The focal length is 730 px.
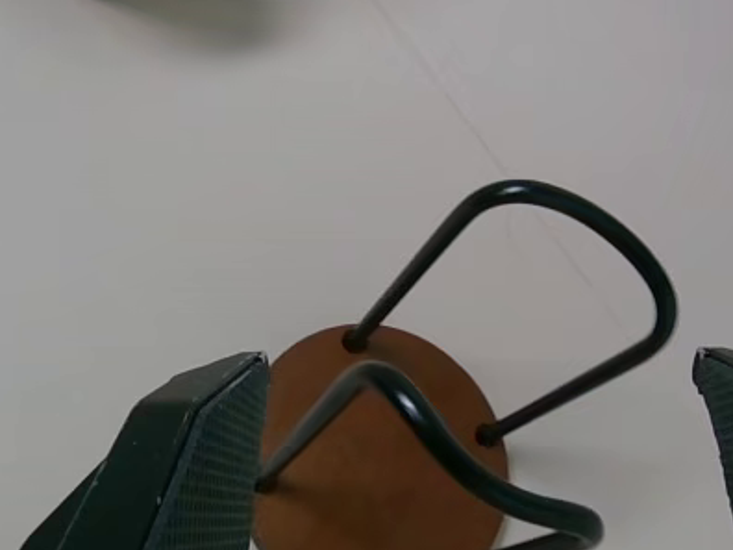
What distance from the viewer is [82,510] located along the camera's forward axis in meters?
0.066

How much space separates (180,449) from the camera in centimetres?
7.2

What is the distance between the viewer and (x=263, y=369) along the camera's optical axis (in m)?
0.101

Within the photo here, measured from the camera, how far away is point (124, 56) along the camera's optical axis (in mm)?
292

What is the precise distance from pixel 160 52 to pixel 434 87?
12.3 cm

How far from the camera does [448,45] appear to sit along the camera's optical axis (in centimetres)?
36.2

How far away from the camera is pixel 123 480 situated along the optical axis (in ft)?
0.225

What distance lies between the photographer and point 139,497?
0.217 ft

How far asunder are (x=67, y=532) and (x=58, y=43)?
0.860ft

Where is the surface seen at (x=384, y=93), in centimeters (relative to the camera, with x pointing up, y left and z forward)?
(8.2, -0.8, 33.2)

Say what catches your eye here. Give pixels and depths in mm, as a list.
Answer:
- holder [380,491]: 230 mm

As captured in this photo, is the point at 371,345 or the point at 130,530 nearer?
the point at 130,530

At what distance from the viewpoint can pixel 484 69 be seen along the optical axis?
36.4cm

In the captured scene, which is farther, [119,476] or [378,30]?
[378,30]

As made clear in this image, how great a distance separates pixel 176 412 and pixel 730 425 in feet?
0.227

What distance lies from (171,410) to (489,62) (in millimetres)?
325

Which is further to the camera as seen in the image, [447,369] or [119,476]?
[447,369]

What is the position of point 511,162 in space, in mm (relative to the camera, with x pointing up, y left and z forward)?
(53, -69, 343)
